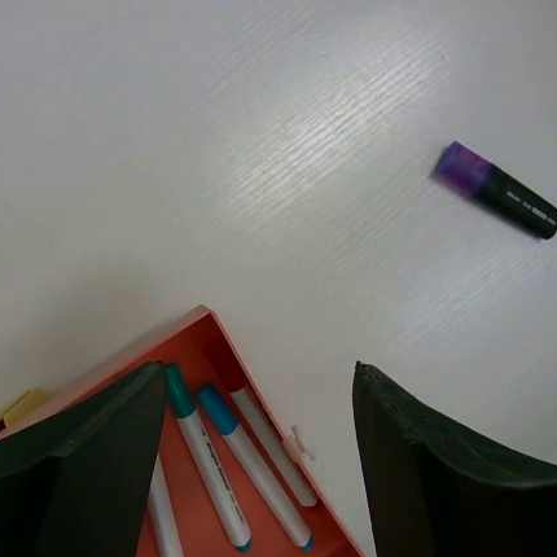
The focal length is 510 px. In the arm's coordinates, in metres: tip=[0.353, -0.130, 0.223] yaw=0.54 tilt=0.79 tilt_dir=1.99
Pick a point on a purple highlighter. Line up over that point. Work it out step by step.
Purple highlighter: pixel (476, 178)
Where the gripper would land: (231, 312)
Error right in the picture ≈ 0.173 m
Error up in the picture ≈ 0.094 m
Picture right, in the arm's axes = (cos(yaw), sin(yaw)) = (cos(0.54), sin(0.54)) = (0.858, 0.514)
Picture up, in the arm's axes = (-sin(yaw), cos(yaw)) = (-0.514, 0.858)
Move = error right × picture right + error up × picture up = 0.173 × (0.858, 0.514) + 0.094 × (-0.514, 0.858) = (0.100, 0.170) m
Target = tip + move = (0.353, -0.130) + (0.100, 0.170) = (0.453, 0.040) m
Length of the move = √(0.100² + 0.170²) = 0.197 m
Lined up already (within 0.02 m)? 0.197 ≥ 0.02, so no
